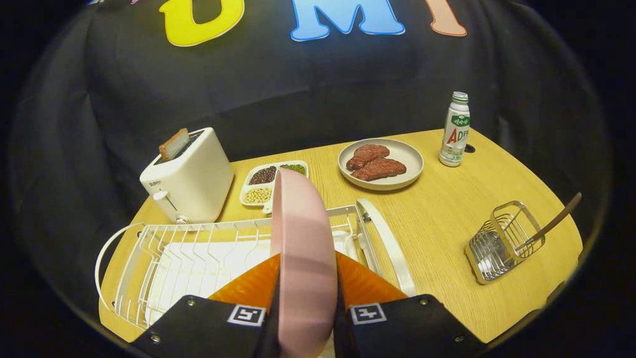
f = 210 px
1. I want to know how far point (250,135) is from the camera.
About 63.8 cm.
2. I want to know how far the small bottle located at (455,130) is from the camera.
About 38.6 cm.
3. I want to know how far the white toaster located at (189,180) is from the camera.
About 32.5 cm.
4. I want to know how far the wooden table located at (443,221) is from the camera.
About 31.4 cm.
